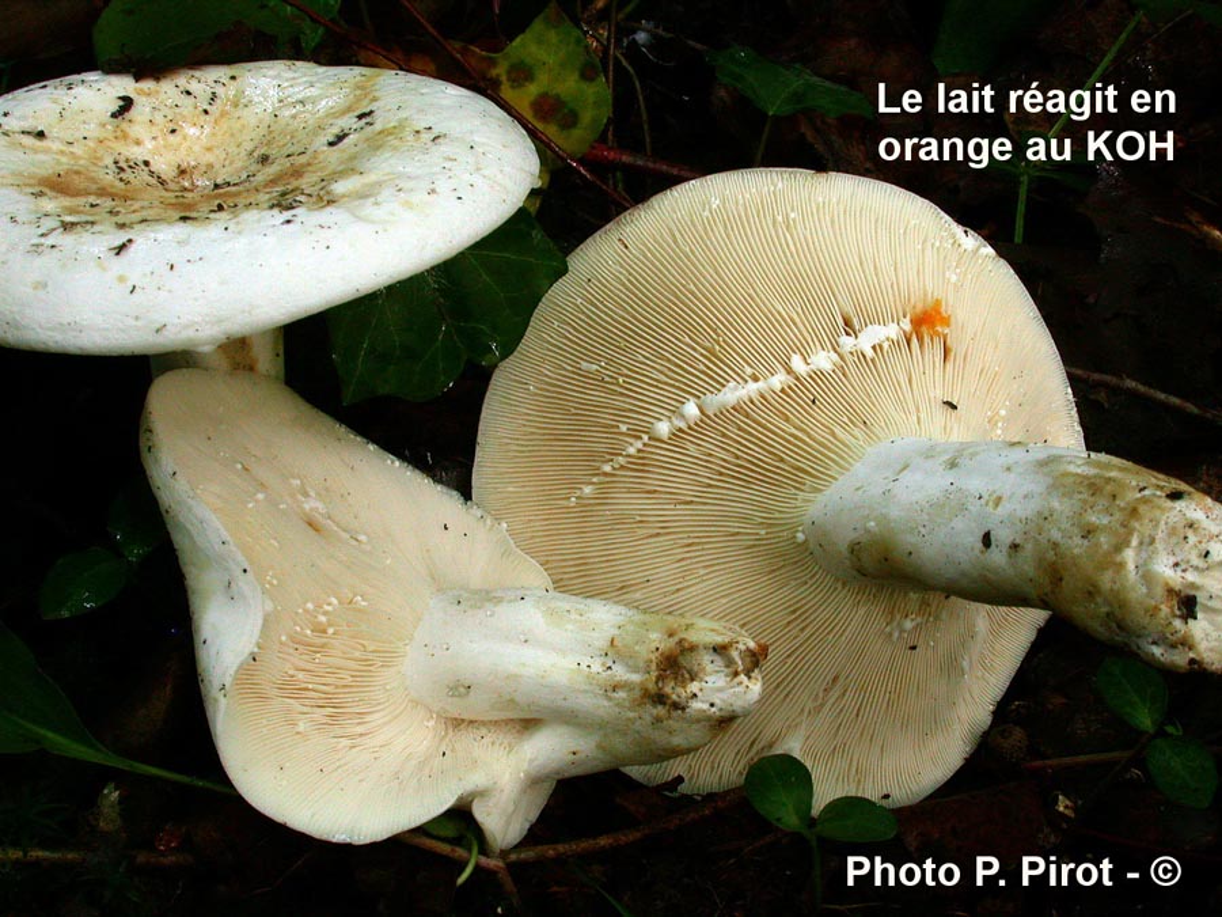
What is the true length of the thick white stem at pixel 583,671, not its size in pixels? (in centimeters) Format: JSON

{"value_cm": 5.4}

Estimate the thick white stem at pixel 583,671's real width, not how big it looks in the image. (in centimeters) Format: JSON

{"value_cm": 2.6}

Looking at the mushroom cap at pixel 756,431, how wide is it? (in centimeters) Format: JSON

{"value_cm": 9.4}

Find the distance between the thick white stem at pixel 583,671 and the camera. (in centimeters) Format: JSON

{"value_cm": 22.8}

